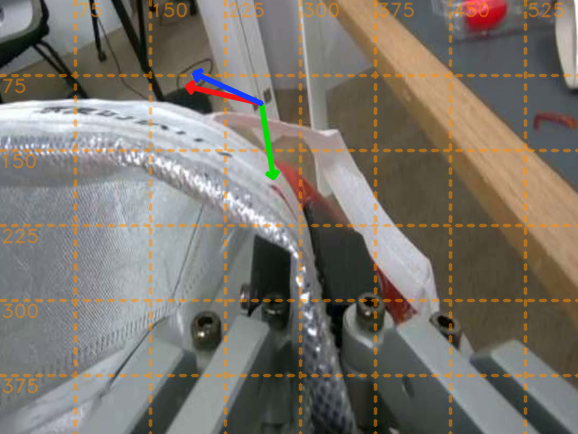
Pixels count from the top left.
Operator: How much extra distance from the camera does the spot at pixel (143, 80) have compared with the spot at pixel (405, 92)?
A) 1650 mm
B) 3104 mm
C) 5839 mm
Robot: A
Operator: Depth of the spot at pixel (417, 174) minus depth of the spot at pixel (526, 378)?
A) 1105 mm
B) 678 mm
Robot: A
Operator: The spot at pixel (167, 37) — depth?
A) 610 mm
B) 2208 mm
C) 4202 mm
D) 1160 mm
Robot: B
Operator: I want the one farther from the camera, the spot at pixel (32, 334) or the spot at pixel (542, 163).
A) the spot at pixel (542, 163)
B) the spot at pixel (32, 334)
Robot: A
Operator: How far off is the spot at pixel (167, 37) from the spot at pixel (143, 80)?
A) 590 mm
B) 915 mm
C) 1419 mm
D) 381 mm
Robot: D
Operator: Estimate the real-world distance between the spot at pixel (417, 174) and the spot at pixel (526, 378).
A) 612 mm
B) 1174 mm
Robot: B
